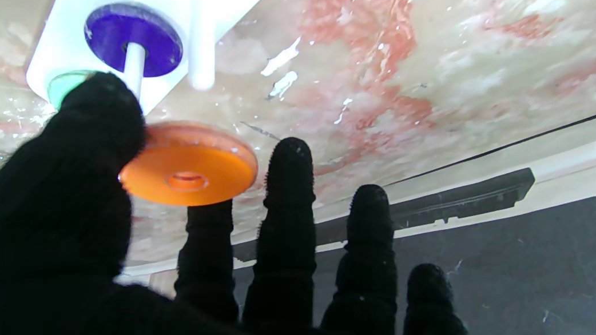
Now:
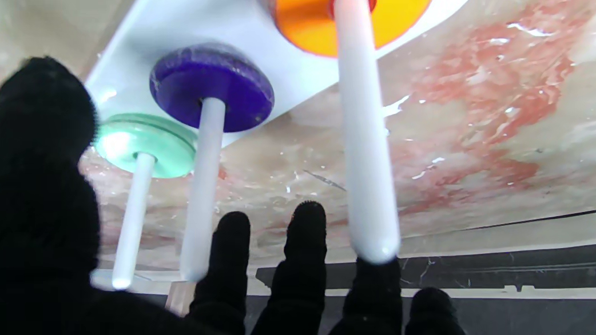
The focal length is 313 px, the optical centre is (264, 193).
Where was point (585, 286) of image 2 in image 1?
[496, 209]
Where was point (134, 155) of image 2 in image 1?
hidden
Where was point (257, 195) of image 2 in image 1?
hidden
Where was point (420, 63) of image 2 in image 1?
[296, 7]
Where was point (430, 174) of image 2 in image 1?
[347, 117]
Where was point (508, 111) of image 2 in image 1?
[381, 48]
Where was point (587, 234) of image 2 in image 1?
[496, 167]
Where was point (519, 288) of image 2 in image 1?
[446, 221]
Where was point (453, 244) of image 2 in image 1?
[394, 195]
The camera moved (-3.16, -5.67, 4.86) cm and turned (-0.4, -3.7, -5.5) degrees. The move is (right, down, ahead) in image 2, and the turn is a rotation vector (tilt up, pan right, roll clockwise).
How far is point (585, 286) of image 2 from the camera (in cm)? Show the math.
Same point in image 1: (496, 209)
Lens distortion: too large to triangulate
Depth by eye: about 35.4 cm
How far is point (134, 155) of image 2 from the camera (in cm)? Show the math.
Same point in image 1: hidden, so can't triangulate
Depth by eye: about 19.3 cm
